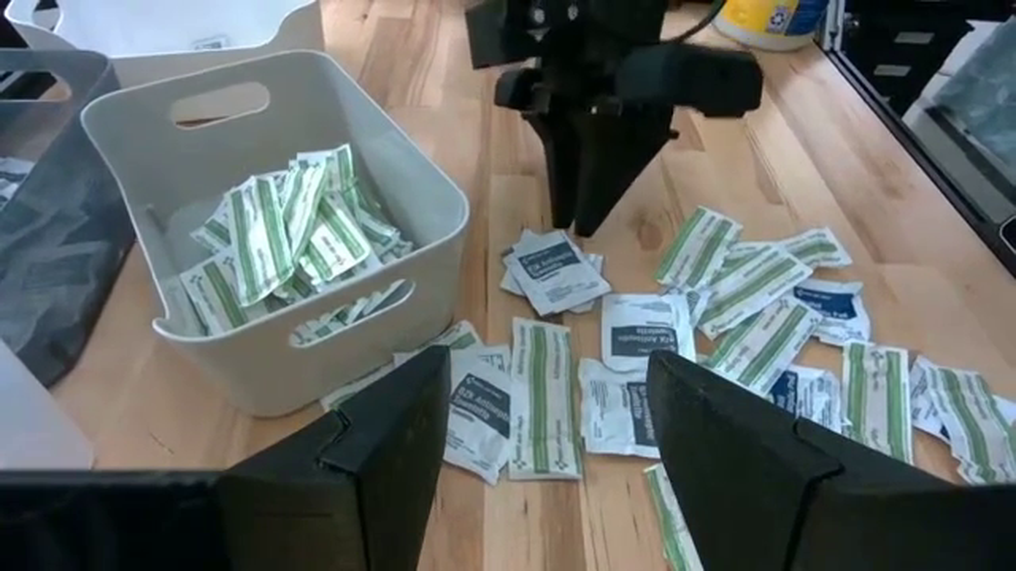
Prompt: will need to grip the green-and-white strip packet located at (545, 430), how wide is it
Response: 0.031 m.

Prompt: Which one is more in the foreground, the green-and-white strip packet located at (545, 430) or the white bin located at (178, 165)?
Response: The green-and-white strip packet.

